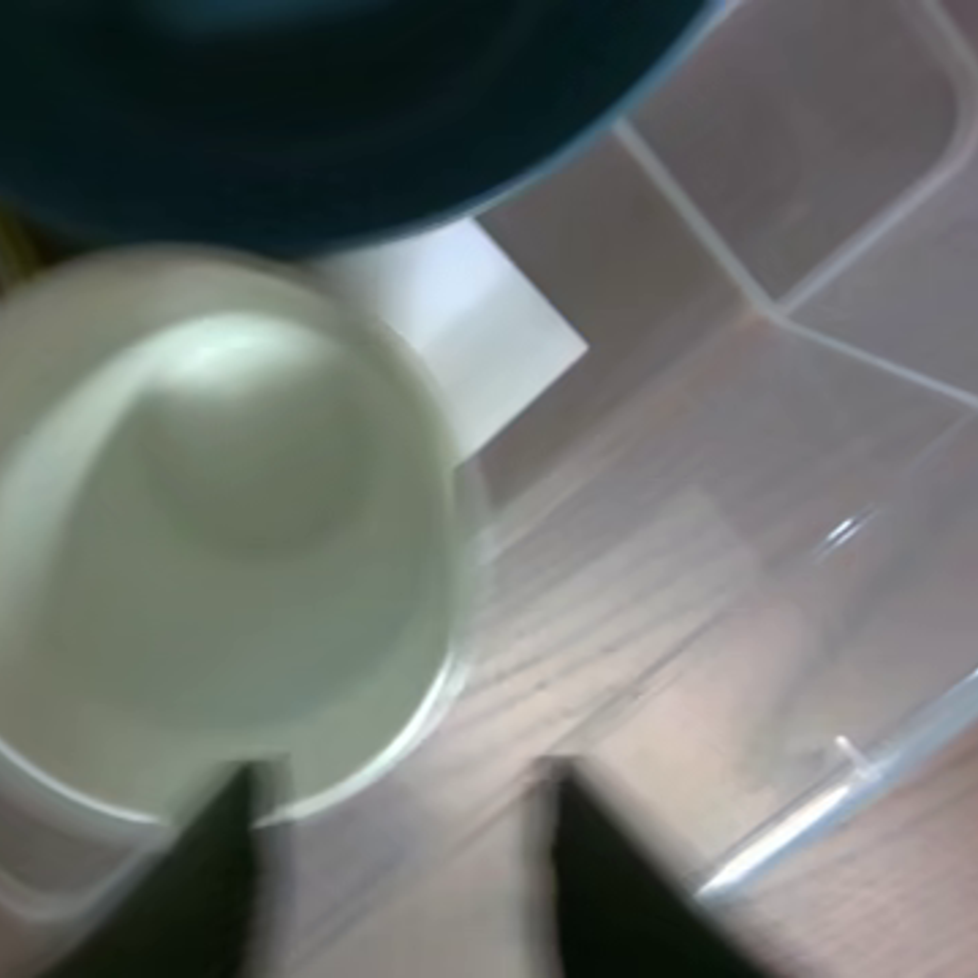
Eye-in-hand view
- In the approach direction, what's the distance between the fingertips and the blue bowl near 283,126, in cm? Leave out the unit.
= 13.6
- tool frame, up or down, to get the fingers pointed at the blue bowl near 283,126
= up
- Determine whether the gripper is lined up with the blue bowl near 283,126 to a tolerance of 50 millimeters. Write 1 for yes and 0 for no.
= 0
